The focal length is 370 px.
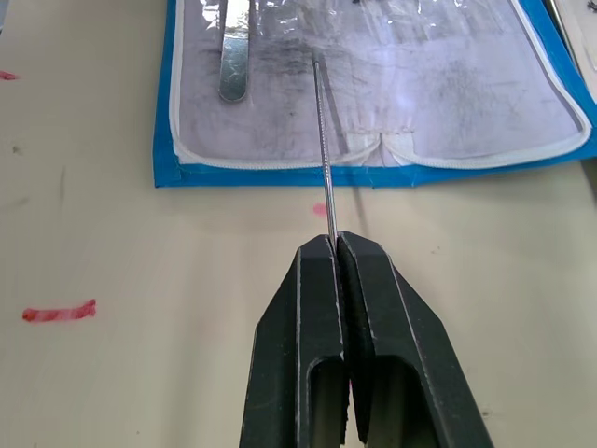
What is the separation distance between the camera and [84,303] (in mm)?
129

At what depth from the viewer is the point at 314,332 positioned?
0.197 ft

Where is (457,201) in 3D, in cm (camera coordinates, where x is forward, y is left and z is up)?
(16.0, -6.8, 0.8)

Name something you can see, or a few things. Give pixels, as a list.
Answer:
- thin probe (324,150)

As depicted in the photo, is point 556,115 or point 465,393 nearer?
point 465,393

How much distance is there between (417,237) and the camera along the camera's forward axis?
0.498 feet

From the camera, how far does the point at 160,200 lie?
14.5 centimetres

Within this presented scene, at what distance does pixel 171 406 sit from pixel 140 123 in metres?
0.111

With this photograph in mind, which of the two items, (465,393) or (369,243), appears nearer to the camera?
(465,393)

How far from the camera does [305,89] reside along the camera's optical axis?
0.162 metres

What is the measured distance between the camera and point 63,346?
12.4 cm

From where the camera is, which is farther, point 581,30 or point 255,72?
point 581,30

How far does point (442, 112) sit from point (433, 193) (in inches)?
1.58

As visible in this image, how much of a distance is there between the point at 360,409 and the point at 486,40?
0.193 meters

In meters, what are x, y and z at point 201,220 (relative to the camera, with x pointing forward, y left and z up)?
(0.144, 0.039, 0.000)

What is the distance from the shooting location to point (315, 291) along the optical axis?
0.067 m

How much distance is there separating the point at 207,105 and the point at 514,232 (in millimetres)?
143

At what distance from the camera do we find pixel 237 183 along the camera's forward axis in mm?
143
